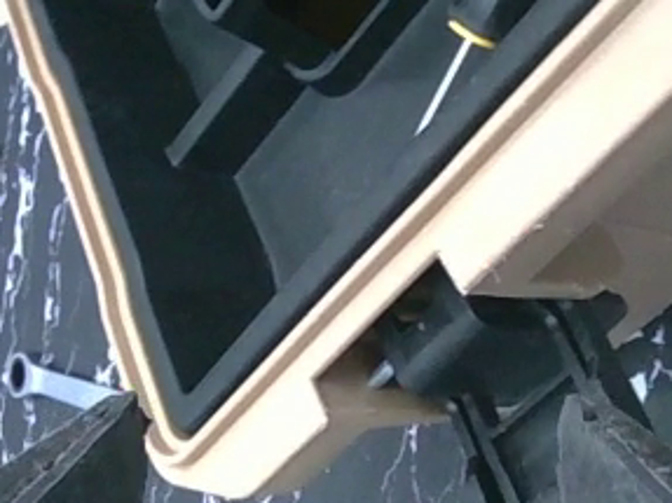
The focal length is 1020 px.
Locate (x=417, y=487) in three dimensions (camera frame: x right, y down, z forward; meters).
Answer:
(0.037, 0.105, 0.449)

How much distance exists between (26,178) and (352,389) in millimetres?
552

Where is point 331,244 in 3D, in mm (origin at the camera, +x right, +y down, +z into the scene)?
(-1, -2, 250)

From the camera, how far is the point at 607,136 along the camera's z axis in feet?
0.64

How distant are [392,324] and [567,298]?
0.143 ft

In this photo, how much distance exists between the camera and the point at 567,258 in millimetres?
246

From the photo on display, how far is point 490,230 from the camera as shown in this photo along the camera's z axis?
0.21 metres

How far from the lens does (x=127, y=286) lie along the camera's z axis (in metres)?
0.32

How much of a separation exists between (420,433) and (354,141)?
0.593 feet

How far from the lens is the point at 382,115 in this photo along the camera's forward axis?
0.31 meters

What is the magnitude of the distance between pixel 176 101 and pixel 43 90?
0.05 metres

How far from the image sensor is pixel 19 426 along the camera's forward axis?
727 mm

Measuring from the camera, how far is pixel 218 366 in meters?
0.28

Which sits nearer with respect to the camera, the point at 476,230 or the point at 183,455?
the point at 476,230

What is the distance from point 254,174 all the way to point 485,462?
13.8 centimetres

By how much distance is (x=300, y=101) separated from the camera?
0.34 m

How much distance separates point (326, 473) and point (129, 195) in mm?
215

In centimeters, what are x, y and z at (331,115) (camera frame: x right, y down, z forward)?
(-0.1, -4.3, 32.3)

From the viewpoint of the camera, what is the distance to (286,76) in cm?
32.9
